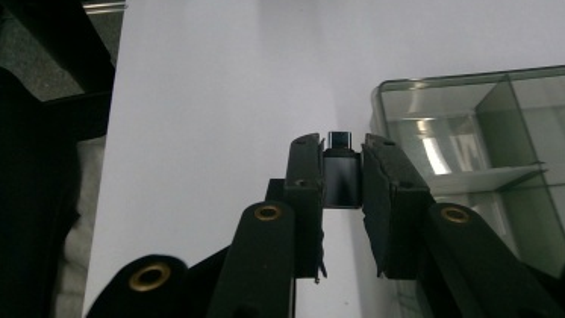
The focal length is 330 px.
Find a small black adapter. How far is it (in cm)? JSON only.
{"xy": [341, 176], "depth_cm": 8.9}
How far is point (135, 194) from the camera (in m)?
0.187
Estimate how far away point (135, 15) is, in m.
0.237
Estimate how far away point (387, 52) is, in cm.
21.7
